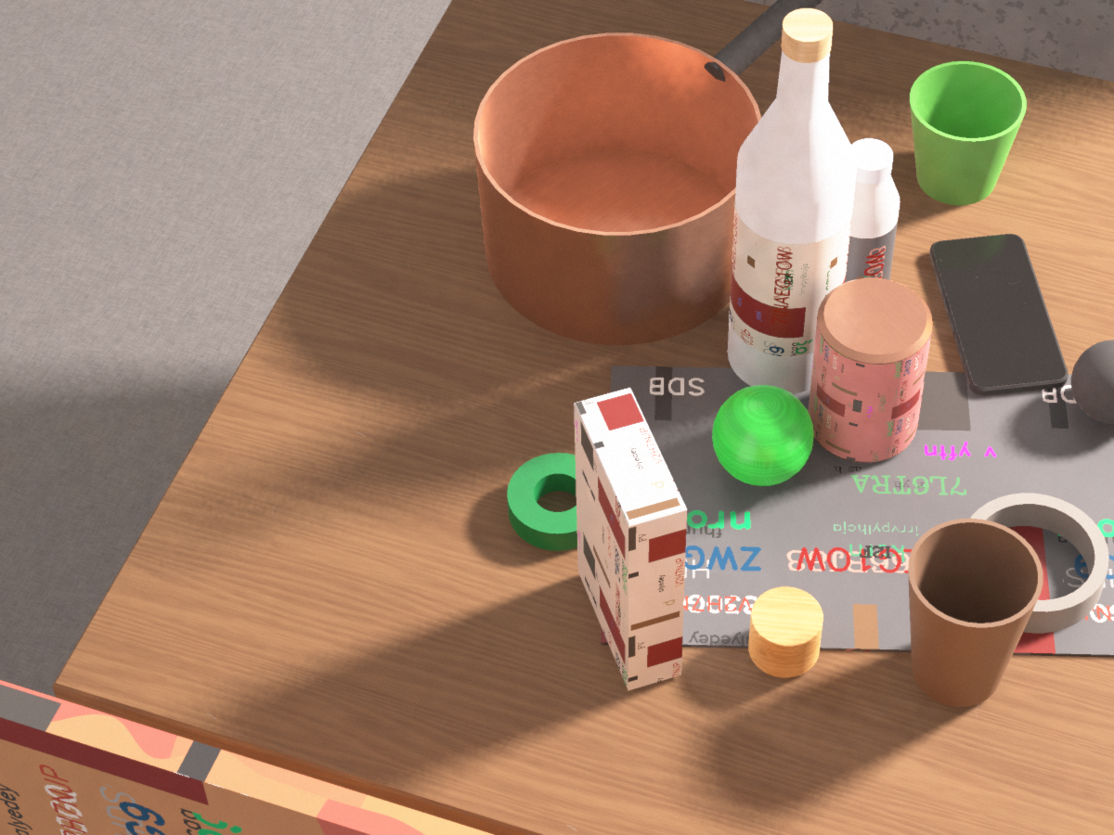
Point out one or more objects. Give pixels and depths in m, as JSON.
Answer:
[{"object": "cup", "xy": [965, 114], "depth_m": 1.770}, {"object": "phone", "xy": [998, 314], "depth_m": 1.676}]

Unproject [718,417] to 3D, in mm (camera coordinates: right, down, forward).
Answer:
(106, 0, 1570)

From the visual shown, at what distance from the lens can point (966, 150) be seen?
170.1 cm

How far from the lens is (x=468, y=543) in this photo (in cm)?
157.5

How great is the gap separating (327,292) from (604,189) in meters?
0.222

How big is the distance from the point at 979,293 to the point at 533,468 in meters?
0.352

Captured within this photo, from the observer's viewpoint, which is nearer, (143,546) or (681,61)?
(143,546)

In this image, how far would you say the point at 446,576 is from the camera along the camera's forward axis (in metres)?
1.558

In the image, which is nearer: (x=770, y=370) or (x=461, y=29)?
(x=770, y=370)

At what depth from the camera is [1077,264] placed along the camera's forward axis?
5.640ft

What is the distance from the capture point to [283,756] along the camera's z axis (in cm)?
147.6

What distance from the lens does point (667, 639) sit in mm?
1466

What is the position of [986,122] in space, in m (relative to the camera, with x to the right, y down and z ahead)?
(0.317, -0.217, 1.766)

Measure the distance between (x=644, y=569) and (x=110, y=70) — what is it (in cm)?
170.4

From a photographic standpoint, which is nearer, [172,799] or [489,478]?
[172,799]

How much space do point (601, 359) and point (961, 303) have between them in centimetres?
25.7

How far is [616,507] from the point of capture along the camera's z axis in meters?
1.380

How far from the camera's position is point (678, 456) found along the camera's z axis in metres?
1.613
